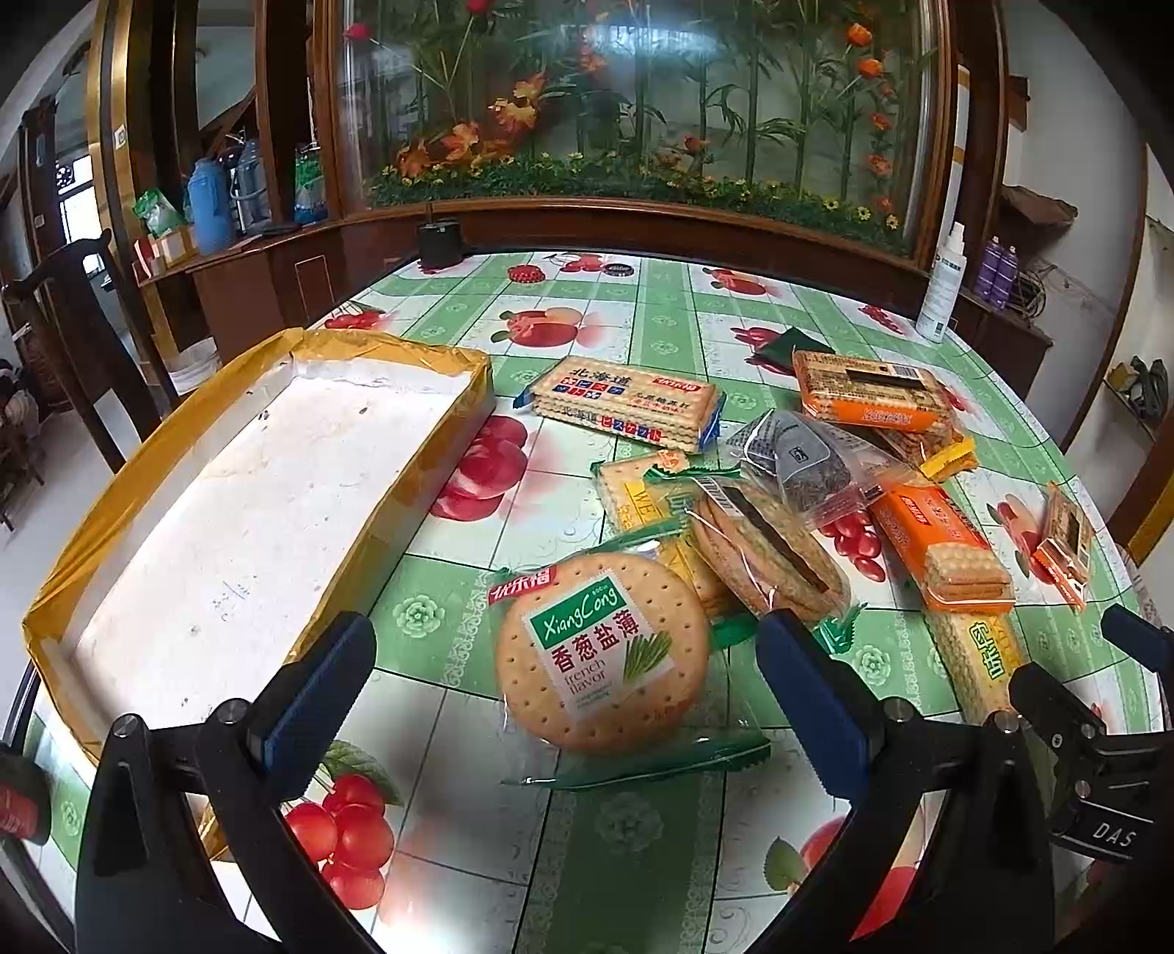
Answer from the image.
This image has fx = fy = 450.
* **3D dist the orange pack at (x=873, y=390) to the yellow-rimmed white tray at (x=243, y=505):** 388 millimeters
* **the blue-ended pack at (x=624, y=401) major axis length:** 115 millimeters
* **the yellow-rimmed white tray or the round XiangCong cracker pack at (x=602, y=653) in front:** The round XiangCong cracker pack
